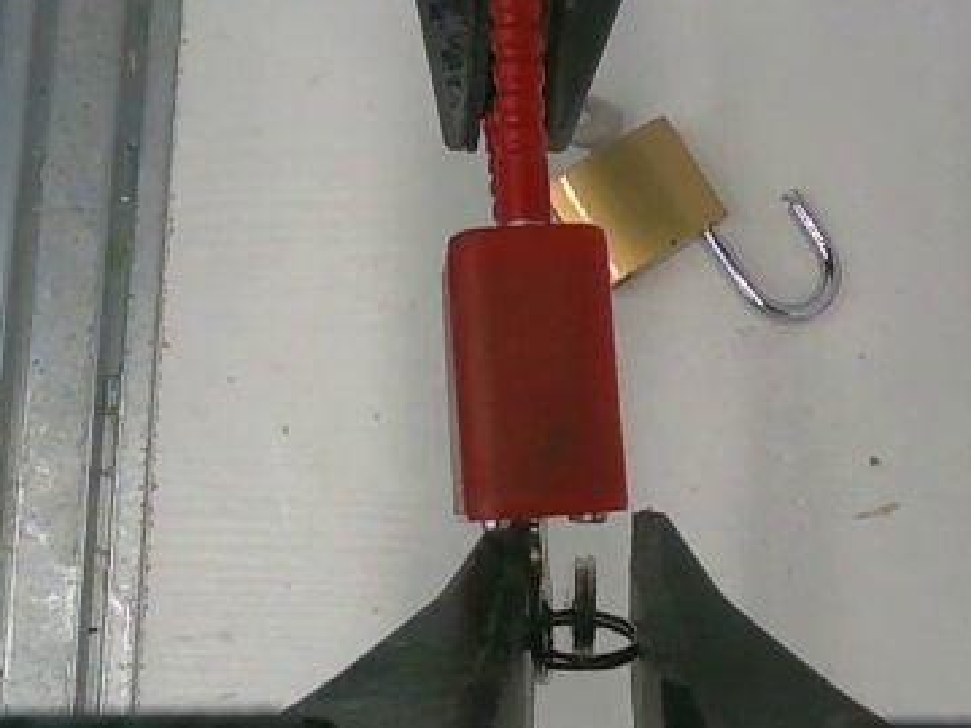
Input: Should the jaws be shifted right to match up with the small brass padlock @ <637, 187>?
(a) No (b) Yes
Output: b
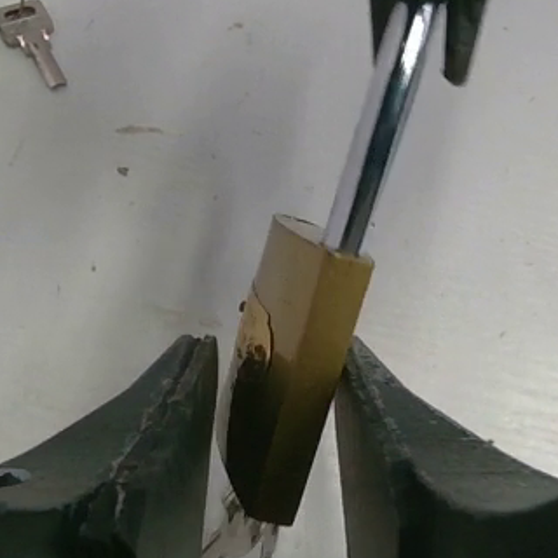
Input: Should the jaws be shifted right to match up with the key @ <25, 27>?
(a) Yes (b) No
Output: b
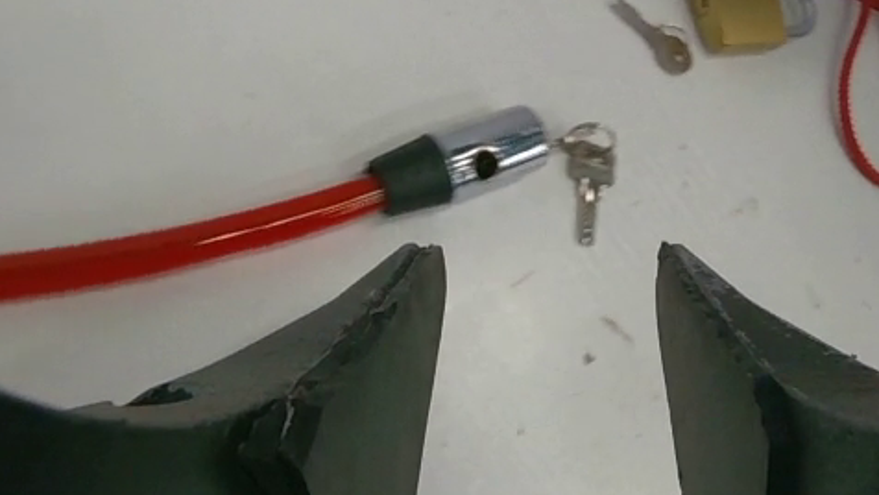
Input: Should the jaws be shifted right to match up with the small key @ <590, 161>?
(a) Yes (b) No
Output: a
